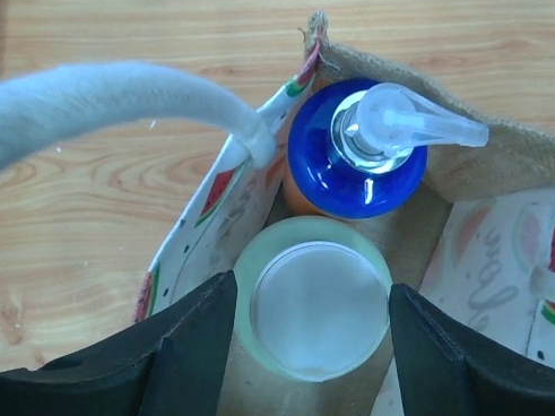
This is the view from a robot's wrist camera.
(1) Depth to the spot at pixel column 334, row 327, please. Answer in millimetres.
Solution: In this image, the depth of the spot at pixel column 334, row 327 is roughly 144 mm.
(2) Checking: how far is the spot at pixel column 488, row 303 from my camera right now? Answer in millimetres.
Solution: The camera sees the spot at pixel column 488, row 303 at a depth of 208 mm.
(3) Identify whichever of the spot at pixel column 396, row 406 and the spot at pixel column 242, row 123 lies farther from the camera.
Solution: When the spot at pixel column 396, row 406 and the spot at pixel column 242, row 123 are compared by camera distance, the farther is the spot at pixel column 396, row 406.
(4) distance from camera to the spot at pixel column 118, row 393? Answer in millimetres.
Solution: From where the picture was taken, the spot at pixel column 118, row 393 is about 64 mm away.
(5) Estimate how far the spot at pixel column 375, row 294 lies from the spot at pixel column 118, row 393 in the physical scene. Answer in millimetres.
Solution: Straight-line distance, the spot at pixel column 118, row 393 to the spot at pixel column 375, row 294: 99 mm.
